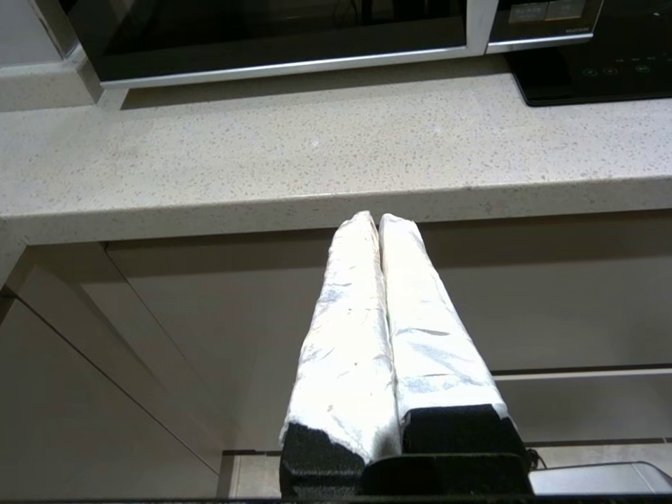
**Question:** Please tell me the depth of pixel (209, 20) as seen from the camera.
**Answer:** Approx. 429 millimetres.

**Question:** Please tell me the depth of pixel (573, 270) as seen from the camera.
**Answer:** Approx. 438 millimetres.

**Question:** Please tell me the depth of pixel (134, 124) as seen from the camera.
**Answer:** Approx. 459 millimetres.

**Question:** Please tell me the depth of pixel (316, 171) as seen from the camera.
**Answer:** Approx. 387 millimetres.

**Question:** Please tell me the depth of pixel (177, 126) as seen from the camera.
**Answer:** Approx. 449 millimetres.

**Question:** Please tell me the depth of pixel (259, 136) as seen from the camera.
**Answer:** Approx. 425 millimetres.

